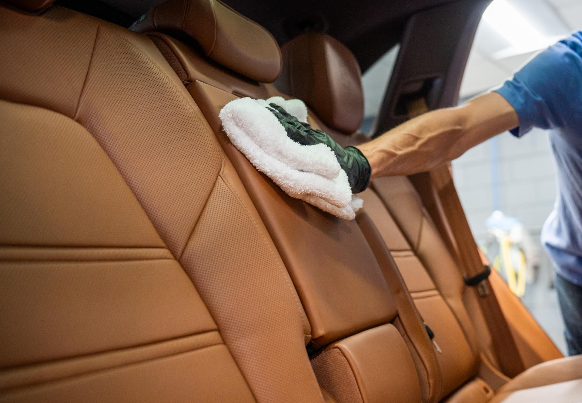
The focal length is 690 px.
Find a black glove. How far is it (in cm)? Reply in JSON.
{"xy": [318, 137], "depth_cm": 103.2}
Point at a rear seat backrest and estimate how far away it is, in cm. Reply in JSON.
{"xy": [390, 204], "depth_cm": 139.4}
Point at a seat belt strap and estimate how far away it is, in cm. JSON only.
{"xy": [466, 254], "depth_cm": 145.9}
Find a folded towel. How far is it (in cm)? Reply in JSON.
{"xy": [289, 156], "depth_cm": 97.2}
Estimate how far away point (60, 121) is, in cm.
82.0
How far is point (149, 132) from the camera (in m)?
0.886
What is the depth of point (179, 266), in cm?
85.5
